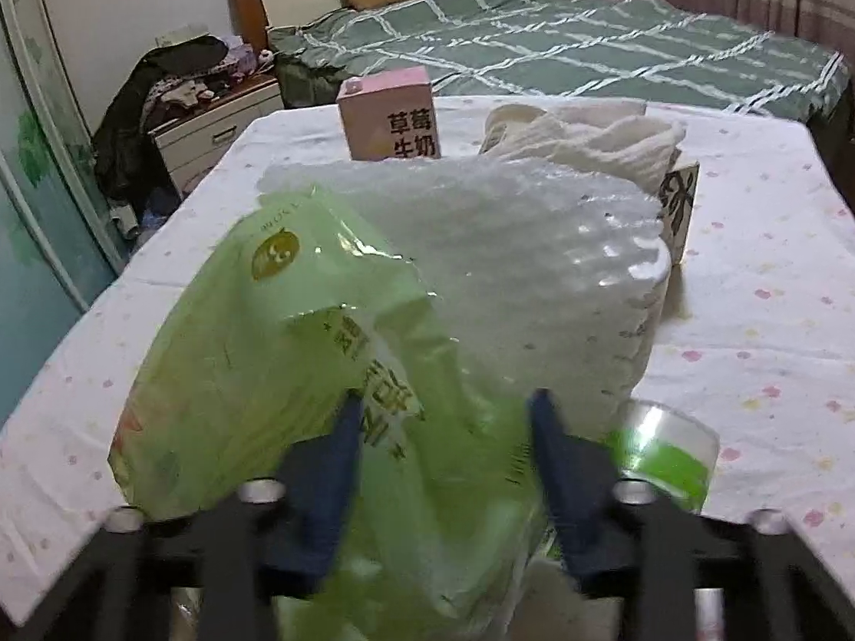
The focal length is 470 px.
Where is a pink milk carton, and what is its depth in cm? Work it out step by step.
Position in the image: (390, 125)
Opposite edges: (340, 123), (434, 111)
Apparent span = √((434 − 340)² + (123 − 111)²) = 95 px
Actual span ≈ 5.1 cm
Distance = focal length × actual span / apparent span = 470 × 5.1 / 95 = 25.2 cm
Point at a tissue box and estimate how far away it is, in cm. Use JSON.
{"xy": [679, 204], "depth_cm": 24.7}
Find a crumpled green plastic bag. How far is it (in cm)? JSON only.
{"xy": [311, 398], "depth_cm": 9.5}
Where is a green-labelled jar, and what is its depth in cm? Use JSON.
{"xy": [665, 460], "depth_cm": 13.9}
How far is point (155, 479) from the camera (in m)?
0.115
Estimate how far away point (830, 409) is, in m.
0.182
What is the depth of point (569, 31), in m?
1.550
